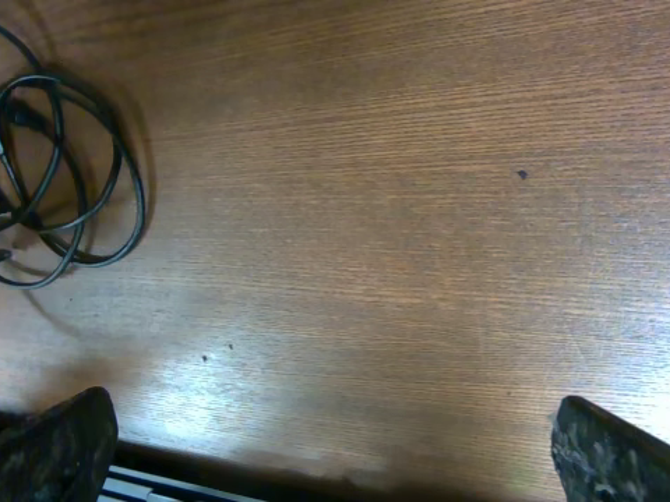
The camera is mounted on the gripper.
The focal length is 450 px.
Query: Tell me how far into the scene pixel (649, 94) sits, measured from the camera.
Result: Approx. 20.4 cm
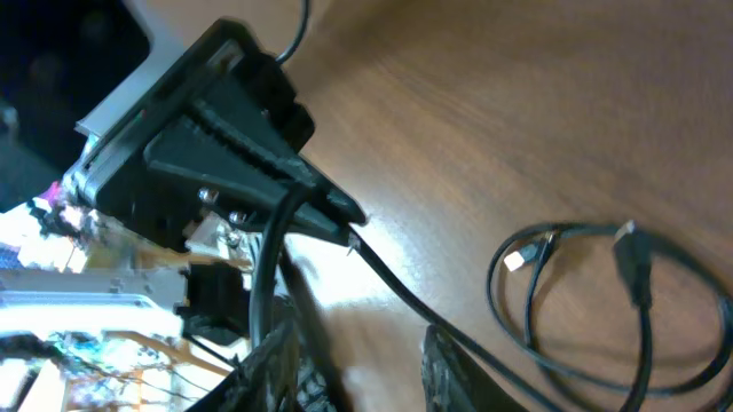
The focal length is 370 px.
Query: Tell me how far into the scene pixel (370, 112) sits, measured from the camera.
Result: Approx. 58.6 cm
